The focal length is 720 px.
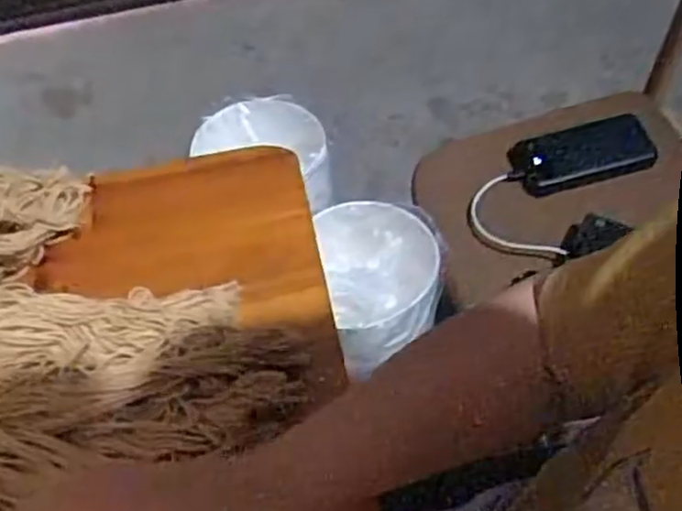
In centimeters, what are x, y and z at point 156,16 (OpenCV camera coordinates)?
(-41.6, -54.0, 163.1)

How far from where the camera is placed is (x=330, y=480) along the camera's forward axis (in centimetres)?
37.1

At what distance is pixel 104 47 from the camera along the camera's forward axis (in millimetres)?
1583

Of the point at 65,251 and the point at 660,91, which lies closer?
the point at 65,251

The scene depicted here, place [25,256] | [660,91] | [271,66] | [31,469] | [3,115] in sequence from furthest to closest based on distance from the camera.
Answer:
1. [271,66]
2. [3,115]
3. [660,91]
4. [25,256]
5. [31,469]

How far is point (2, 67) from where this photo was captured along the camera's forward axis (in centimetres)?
152.9

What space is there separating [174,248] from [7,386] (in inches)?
5.89

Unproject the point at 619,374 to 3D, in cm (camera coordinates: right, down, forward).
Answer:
(12.8, 5.4, 33.2)

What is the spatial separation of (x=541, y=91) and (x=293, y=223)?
119.1 centimetres

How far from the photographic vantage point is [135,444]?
1.168 feet

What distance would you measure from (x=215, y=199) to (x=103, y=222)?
77 mm

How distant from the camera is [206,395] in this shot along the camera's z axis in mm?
371

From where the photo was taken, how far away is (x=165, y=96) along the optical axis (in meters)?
1.610

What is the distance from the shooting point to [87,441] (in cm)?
35.5

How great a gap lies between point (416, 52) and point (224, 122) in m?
0.760

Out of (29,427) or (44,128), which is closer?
(29,427)

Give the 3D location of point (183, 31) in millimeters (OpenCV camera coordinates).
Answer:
(-347, -495, 1600)

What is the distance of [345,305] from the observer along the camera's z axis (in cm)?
76.1

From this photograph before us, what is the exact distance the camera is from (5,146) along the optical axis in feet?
4.866

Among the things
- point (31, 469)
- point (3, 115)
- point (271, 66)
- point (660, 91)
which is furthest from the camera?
point (271, 66)

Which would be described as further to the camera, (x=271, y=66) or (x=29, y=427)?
(x=271, y=66)

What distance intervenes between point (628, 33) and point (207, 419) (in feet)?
4.711

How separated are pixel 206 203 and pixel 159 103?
1.187 m
